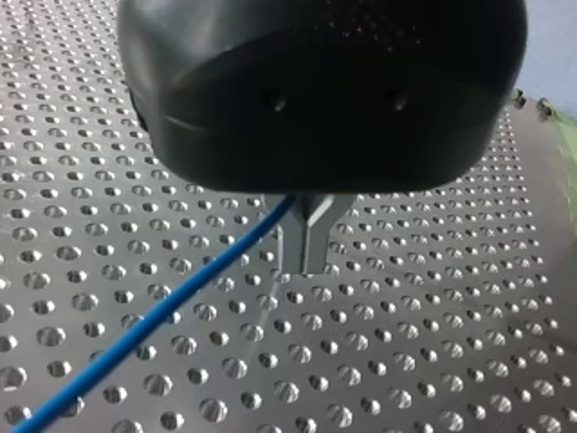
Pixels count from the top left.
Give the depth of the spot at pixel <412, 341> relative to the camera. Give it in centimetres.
23.3 centimetres from the camera.

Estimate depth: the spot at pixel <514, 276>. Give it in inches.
11.9 inches, roughly.

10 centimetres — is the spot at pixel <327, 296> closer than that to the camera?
no

